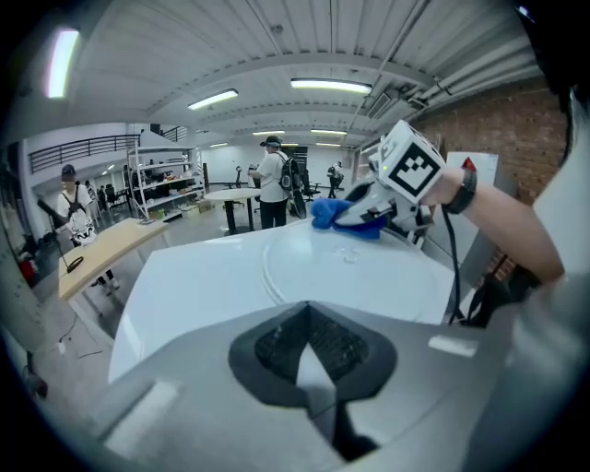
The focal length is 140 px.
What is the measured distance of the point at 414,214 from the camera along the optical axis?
166 millimetres

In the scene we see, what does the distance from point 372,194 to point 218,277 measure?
0.24 meters

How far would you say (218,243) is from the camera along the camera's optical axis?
213 mm

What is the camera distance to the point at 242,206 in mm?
3957

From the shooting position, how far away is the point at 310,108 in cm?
278.2

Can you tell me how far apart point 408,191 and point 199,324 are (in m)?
0.29

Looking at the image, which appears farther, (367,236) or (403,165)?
(367,236)

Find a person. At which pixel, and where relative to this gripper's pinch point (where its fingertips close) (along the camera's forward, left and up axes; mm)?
(274, 180), offset (1514, 334, 714)

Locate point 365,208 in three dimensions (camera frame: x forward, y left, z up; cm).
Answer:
(19.2, -9.6, 3.7)

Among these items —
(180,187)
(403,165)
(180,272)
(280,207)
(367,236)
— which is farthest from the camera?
(180,187)

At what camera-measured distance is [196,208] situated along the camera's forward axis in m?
3.28

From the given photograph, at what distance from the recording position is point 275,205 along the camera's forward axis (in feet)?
5.86

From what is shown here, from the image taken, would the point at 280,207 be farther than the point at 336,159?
No

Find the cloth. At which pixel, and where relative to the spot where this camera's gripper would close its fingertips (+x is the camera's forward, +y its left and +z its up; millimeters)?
(334, 213), offset (124, -50, 88)

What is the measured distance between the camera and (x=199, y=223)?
108.56 inches

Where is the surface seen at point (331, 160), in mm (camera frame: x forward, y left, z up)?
(4803, -1160, 2756)

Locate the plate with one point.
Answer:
[350, 273]

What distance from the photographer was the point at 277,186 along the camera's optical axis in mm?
1663

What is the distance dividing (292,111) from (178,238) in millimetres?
3965

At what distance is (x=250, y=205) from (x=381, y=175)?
2.38 metres
